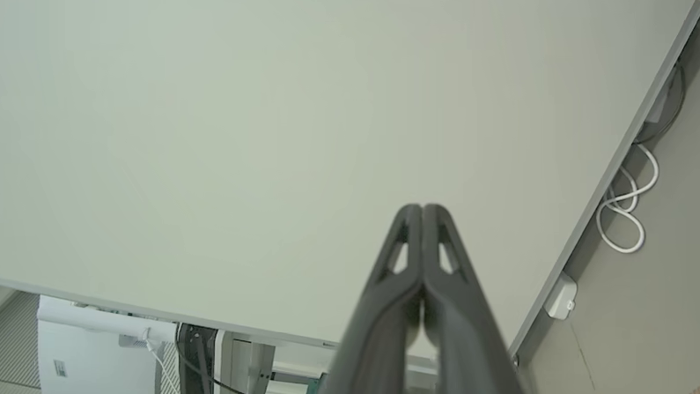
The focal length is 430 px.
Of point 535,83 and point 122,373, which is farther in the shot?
point 122,373

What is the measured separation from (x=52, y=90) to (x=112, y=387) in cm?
76.5

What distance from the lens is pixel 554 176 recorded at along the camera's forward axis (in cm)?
73.8

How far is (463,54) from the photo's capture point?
25.67 inches

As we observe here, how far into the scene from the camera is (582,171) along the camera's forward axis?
2.381 feet

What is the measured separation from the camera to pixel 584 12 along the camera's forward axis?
59.7 centimetres

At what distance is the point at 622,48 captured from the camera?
61.3cm

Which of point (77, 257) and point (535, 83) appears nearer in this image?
point (535, 83)

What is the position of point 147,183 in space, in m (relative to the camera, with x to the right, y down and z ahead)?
(-0.357, -0.024, 0.836)

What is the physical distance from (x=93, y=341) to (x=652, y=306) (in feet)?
3.897

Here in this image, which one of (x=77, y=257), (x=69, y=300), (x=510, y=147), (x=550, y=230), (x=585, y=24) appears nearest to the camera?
(x=585, y=24)

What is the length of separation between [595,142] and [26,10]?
916mm

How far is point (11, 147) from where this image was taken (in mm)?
825

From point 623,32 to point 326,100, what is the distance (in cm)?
48.3

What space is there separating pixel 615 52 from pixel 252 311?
2.840 feet

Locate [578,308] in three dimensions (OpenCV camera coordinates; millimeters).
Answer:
(482, 238, 849)

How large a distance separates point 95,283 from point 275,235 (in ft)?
1.332

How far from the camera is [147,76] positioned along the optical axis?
73.1 centimetres

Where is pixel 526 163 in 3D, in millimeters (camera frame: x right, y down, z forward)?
(312, -60, 732)

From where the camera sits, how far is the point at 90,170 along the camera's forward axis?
83.3cm

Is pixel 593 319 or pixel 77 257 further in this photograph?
pixel 77 257

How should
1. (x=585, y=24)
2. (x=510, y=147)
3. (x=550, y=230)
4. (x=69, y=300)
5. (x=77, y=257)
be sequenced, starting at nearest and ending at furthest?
(x=585, y=24), (x=510, y=147), (x=550, y=230), (x=77, y=257), (x=69, y=300)

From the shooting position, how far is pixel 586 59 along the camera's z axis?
2.067ft
